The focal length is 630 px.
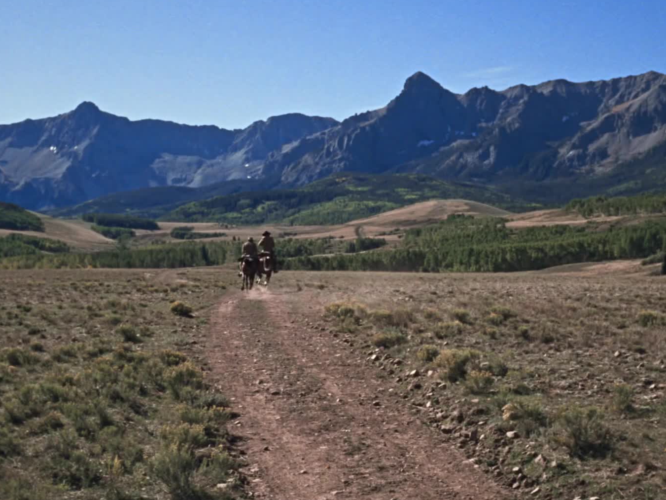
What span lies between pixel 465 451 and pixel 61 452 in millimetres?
7152

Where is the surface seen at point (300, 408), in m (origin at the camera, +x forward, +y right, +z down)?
(13.84, -0.71, 3.50)

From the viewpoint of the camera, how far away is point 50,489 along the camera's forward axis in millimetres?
9430

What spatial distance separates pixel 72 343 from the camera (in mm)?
20546

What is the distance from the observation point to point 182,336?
22552 millimetres

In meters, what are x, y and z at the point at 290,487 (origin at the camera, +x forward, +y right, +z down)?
(9.98, -0.68, 3.79)

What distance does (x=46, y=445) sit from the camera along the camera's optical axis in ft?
36.5

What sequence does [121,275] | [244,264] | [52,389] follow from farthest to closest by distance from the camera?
[121,275]
[244,264]
[52,389]

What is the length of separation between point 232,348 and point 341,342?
3.61 metres

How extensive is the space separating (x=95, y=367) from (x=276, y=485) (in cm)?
859

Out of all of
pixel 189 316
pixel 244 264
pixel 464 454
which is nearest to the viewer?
pixel 464 454

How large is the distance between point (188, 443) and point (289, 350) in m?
8.58

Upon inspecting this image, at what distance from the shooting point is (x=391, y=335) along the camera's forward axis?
65.1 feet

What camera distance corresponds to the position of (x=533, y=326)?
21.2 metres

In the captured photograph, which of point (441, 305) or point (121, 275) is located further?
point (121, 275)

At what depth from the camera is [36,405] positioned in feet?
43.1

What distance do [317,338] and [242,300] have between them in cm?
1244

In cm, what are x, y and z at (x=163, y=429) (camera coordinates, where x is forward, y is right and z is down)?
(1188, -322, 341)

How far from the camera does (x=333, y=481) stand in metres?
10.1

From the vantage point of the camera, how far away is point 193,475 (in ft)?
32.7

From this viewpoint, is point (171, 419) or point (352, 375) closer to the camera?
point (171, 419)

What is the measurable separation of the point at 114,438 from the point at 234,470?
2609 mm

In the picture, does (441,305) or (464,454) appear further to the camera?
(441,305)
